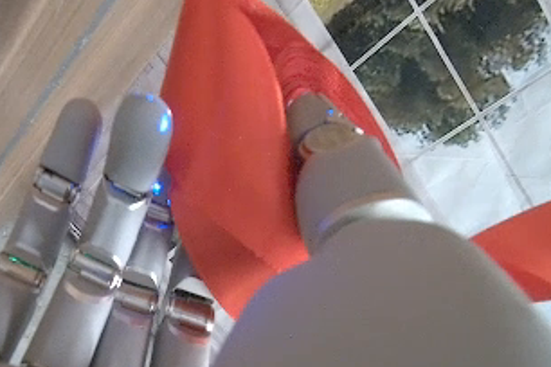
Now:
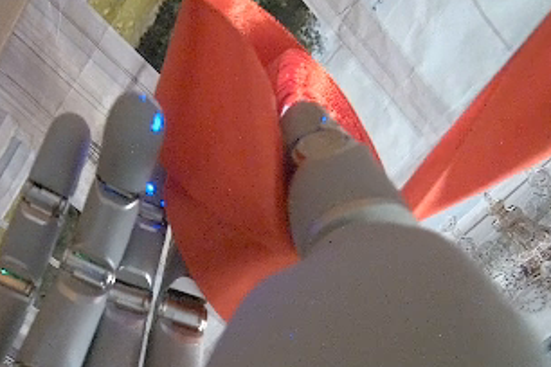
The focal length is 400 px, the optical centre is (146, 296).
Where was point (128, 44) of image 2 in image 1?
[319, 18]
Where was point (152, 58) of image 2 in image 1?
[339, 36]
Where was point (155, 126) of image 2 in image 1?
moved
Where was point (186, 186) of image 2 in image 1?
moved
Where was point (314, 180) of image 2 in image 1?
moved
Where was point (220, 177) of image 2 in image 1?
moved
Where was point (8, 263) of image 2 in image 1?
moved
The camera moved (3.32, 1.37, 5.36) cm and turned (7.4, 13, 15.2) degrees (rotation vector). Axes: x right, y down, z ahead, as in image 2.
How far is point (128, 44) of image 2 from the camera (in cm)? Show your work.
Same point in image 1: (319, 18)
Lens distortion: small, but non-square pixels can throw off triangulation
Estimated depth: about 47.4 cm
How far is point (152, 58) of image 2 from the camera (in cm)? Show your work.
Same point in image 1: (339, 36)
Lens distortion: small, but non-square pixels can throw off triangulation
Estimated depth: about 48.0 cm
